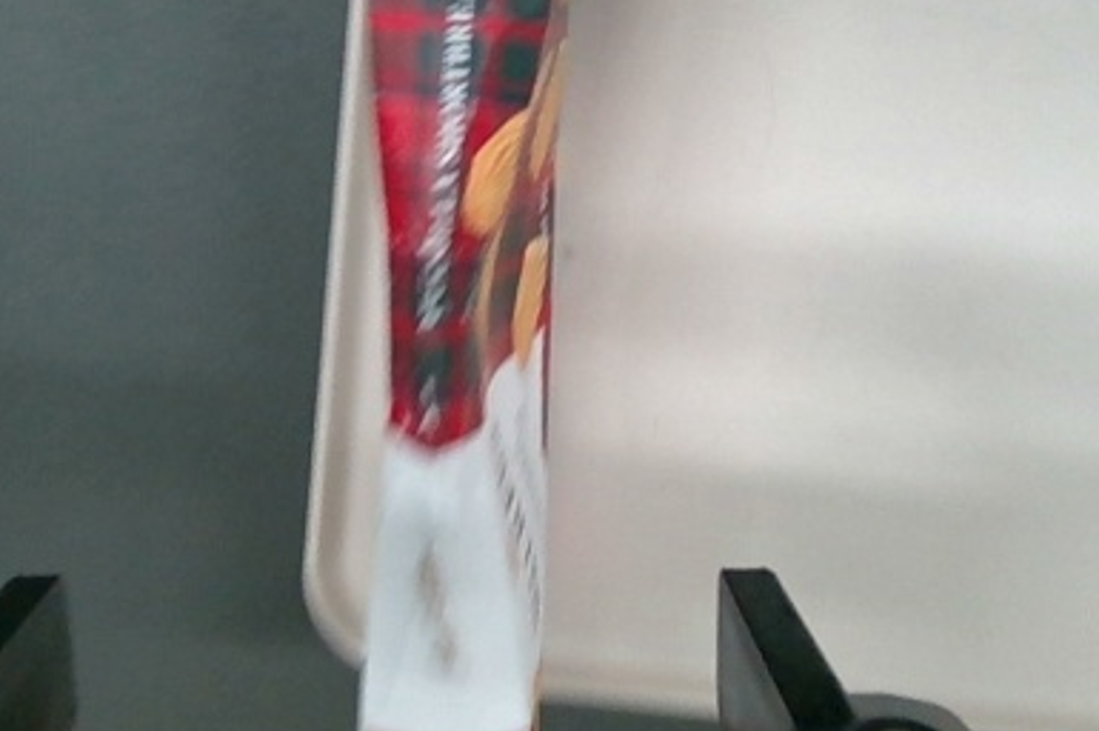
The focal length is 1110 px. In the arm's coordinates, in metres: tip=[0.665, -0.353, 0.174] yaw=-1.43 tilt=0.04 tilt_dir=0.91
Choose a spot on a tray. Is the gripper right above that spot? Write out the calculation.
Tray: pixel (963, 198)
Going straight down, the gripper lands at: (415, 444)
Gap right in the image: about 0.151 m
Gap up in the image: about 0.037 m
Image right, in the arm's axes = (cos(yaw), sin(yaw)) = (cos(-1.43), sin(-1.43)) = (0.140, -0.990)
Image up, in the arm's axes = (-sin(yaw), cos(yaw)) = (0.990, 0.140)
Move = gap right * image right + gap up * image up = 0.151 * (0.140, -0.990) + 0.037 * (0.990, 0.140) = (0.058, -0.144) m
Goal = tip + move = (0.665, -0.353) + (0.058, -0.144) = (0.723, -0.497) m
Distance to move = sqrt(0.058^2 + (-0.144)^2) = 0.155 m
Lined up (within 0.02 m)? 0.155 >= 0.02, so no
